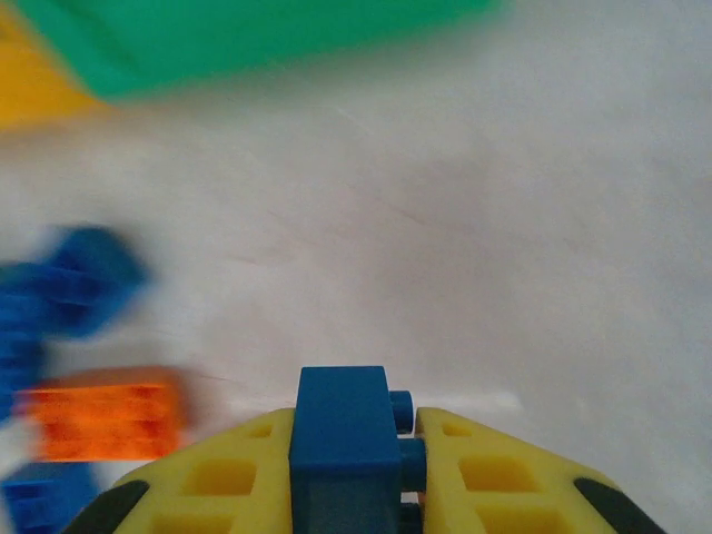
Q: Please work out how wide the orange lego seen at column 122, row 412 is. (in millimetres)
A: Approx. 36 millimetres.
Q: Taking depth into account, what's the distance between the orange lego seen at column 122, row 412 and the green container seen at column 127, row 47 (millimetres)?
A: Approx. 127 millimetres.
